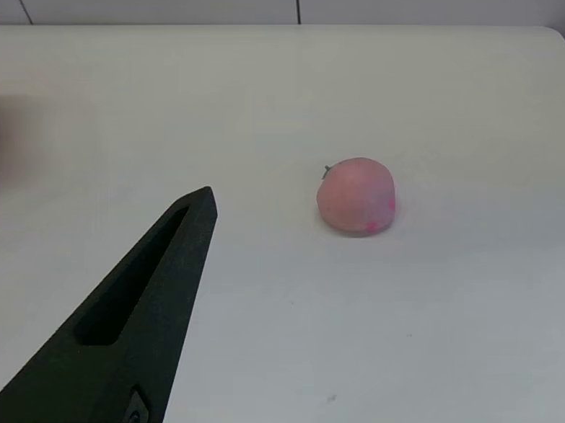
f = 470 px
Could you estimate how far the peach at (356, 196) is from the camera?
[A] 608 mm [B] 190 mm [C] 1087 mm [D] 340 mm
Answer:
[D] 340 mm
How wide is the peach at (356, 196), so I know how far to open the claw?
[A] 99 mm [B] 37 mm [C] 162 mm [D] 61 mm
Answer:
[D] 61 mm
